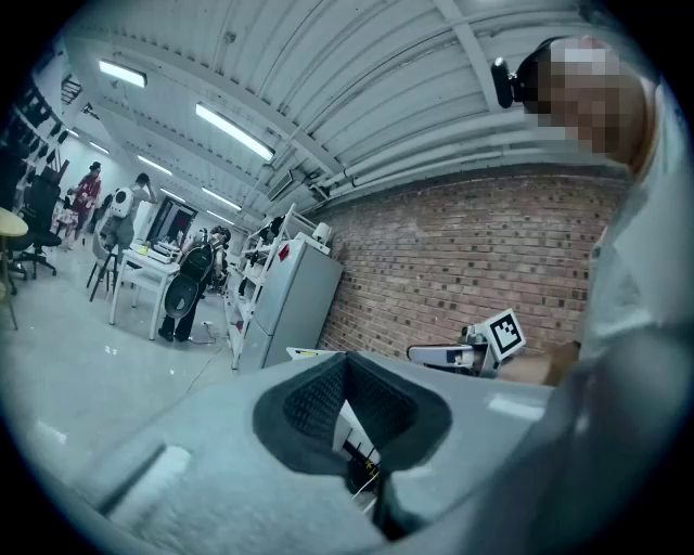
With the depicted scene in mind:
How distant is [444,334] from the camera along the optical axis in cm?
91.9

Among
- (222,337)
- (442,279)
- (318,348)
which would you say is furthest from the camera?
(222,337)

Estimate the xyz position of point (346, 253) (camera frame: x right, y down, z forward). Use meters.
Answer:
(-0.017, -0.256, 1.864)

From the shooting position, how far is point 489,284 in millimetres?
823

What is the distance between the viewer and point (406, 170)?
1406 millimetres

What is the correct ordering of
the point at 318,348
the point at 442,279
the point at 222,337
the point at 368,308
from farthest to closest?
the point at 222,337, the point at 318,348, the point at 368,308, the point at 442,279

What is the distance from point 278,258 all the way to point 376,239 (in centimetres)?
101.3

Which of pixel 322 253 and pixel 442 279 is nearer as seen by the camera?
pixel 442 279

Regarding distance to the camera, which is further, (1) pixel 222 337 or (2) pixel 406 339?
(1) pixel 222 337

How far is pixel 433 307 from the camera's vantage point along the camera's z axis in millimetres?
1029

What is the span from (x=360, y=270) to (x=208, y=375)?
186.5cm

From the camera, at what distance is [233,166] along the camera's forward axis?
2571 millimetres

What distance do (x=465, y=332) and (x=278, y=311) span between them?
1.269 metres

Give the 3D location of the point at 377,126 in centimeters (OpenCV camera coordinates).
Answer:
(31.3, -156.2, 134.8)

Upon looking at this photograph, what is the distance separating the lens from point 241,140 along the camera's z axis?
4.765ft

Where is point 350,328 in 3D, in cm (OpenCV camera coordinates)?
(2.6, 48.7, 143.8)

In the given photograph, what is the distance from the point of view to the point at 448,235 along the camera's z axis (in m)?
1.114

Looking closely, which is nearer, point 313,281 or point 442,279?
point 442,279

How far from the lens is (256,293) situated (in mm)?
1593

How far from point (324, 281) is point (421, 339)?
969mm

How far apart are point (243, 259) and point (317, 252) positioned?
2.116 metres

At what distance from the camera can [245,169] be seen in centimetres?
266.6

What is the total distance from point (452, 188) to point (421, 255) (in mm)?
702
